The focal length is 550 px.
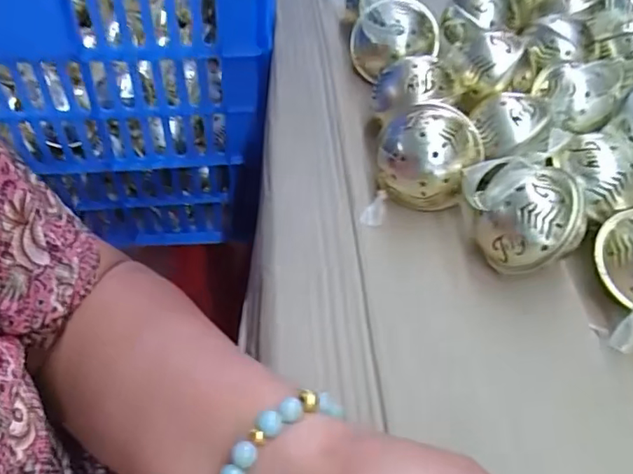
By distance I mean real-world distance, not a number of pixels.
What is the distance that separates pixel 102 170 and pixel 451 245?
0.356 m

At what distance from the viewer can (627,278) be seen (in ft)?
0.949

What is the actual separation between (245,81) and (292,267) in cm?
22.8

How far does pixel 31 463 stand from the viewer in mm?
210

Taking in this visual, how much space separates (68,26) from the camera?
0.425 meters

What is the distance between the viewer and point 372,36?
401 millimetres

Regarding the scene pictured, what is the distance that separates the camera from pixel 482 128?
33.7cm

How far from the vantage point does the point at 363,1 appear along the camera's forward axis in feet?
1.341

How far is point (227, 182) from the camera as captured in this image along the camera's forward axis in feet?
1.949

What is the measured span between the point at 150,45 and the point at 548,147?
0.322m

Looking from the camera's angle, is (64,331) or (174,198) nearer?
(64,331)

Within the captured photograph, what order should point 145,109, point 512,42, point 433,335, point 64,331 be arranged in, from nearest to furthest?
point 64,331, point 433,335, point 512,42, point 145,109

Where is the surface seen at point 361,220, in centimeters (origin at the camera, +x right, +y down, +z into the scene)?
(2.7, -1.0, 33.3)

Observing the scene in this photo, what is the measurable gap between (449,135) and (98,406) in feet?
0.761

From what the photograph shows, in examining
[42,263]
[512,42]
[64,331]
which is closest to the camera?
[42,263]

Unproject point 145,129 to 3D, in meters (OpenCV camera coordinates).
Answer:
(-0.166, -0.104, 0.524)

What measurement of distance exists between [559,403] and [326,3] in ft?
1.204

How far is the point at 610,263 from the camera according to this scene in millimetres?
295

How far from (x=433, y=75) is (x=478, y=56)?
52 mm

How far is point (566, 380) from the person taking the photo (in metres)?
0.289

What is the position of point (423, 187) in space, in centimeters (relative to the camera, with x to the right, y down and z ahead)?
(6.1, -2.8, 31.8)

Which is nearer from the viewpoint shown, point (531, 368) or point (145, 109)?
point (531, 368)

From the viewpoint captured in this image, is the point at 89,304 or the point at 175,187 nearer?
the point at 89,304
